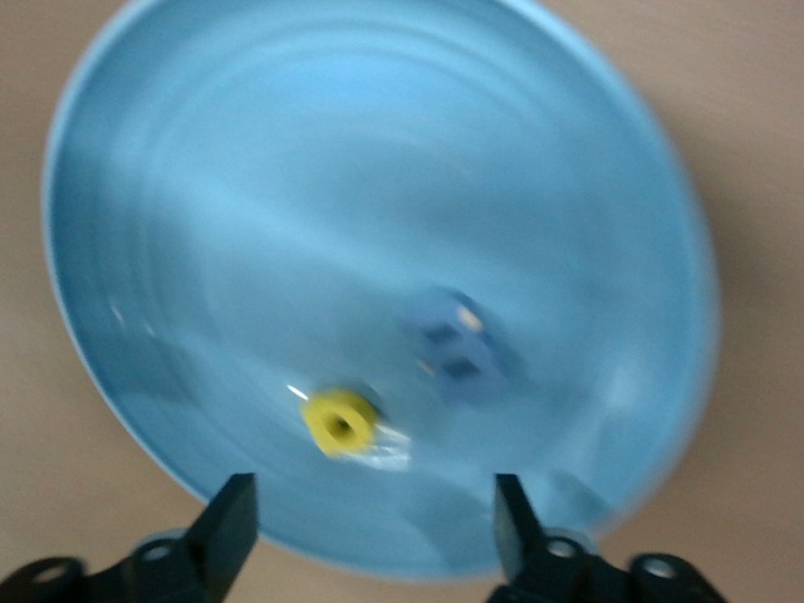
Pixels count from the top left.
my fingertips and the blue plate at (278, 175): how far apart? Give it in cm. Number only. 10.7
